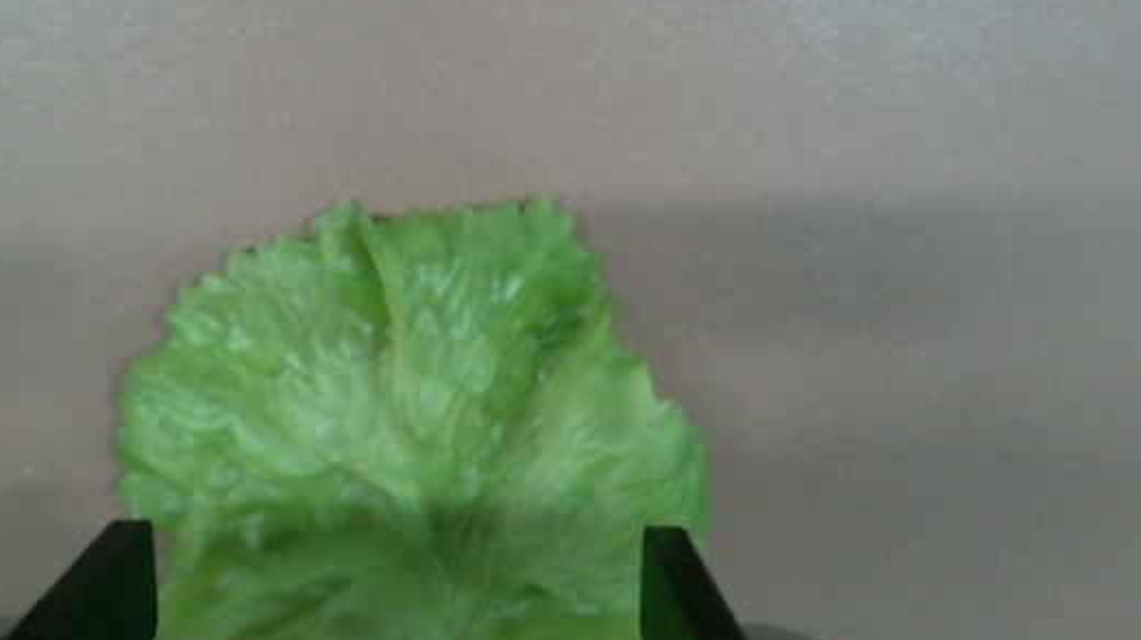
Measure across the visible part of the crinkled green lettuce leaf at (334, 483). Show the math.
Physical span ~ 12.1 cm
Edge pixels: (121, 488), (702, 475)
Apparent span = sqrt((702 - 121)**2 + (488 - 475)**2) = 581 px
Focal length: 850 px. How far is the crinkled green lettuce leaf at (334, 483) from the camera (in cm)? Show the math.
Distance = focal length * physical span / apparent span = 850 * 12.1 / 581 = 17.7 cm
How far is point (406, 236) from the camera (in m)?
0.17
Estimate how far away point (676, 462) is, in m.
0.17
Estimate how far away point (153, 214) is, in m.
0.17
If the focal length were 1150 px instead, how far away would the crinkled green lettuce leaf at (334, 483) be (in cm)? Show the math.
Distance = focal length * physical span / apparent span = 1150 * 12.1 / 581 = 24.0 cm
